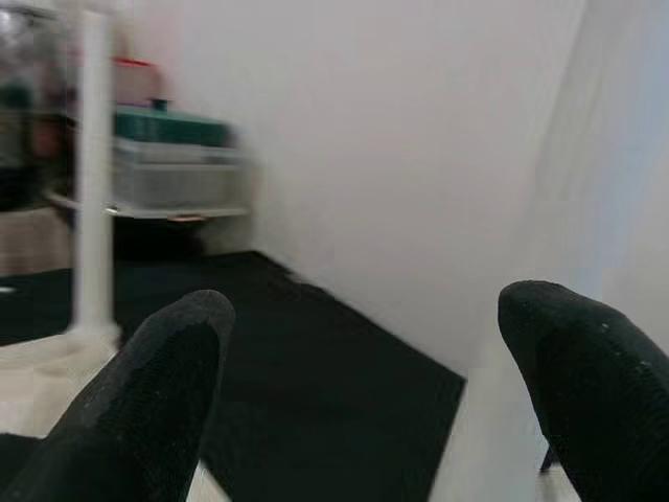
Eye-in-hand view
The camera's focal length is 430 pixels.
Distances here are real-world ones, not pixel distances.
how far away is the spot at <138, 343> from the spot at <220, 170>
Answer:
91.4 cm
How far is the spot at <194, 320> from the spot at <309, 220>?
Answer:
79.2 cm
At what distance from the camera does the spot at <604, 450> appear?
Answer:
6.8 cm
Tell me the distance between the spot at <144, 406> and the spot at <129, 150>.
Answer:
87.0 cm
How far does the camera sit from the spot at <144, 406>?
Answer:
6.2 cm
the spot at <194, 320> further than 10 cm from cam
Answer yes or no.
Answer:
no
distance from camera to the spot at <220, 170>?
Answer:
93.6 cm
Tell me which of the spot at <138, 343> and the spot at <129, 150> is more distant from the lens.
Answer:
the spot at <129, 150>
